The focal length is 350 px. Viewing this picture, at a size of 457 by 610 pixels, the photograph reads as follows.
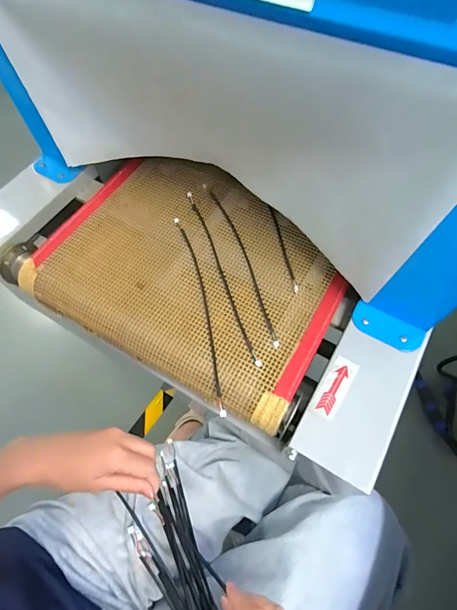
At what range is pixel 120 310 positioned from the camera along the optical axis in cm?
44.8

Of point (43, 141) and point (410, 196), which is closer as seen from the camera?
point (410, 196)

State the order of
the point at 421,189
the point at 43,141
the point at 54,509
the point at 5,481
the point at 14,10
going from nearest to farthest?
the point at 421,189 → the point at 5,481 → the point at 14,10 → the point at 54,509 → the point at 43,141

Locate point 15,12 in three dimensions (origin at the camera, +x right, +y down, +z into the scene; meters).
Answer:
(-0.212, -0.290, 0.348)

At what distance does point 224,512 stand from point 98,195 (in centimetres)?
48.1

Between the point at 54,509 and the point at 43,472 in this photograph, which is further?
the point at 54,509

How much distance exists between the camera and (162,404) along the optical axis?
102.8 centimetres

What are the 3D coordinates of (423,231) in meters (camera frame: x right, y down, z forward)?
(0.159, -0.060, 0.286)

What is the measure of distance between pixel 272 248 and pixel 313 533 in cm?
35.5

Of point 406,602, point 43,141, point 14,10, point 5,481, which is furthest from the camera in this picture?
point 406,602

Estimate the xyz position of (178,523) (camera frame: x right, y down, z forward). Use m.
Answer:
(-0.059, 0.258, 0.415)

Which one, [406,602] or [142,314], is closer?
[142,314]

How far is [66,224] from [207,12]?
1.172ft

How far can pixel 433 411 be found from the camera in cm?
98.8

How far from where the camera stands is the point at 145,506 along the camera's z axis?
1.352ft

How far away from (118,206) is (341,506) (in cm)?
51.1

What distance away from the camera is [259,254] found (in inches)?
18.91

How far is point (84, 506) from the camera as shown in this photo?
40.8 cm

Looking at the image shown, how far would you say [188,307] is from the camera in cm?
44.2

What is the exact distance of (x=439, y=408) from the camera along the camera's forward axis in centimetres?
98.0

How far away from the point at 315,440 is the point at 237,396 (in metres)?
0.092

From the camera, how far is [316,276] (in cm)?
45.8

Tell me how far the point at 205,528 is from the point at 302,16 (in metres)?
0.489
